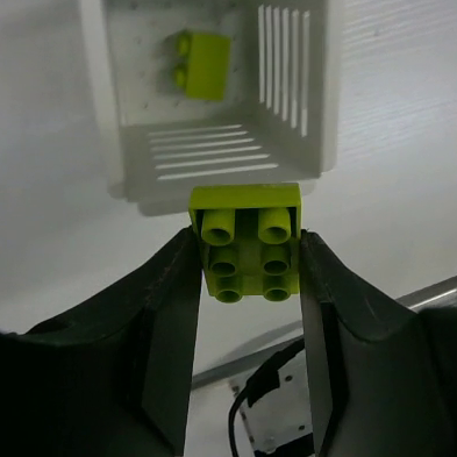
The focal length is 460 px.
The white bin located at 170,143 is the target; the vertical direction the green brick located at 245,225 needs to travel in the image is up.
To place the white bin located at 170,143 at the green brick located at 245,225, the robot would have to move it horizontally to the right in the image.
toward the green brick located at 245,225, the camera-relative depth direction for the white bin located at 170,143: closer
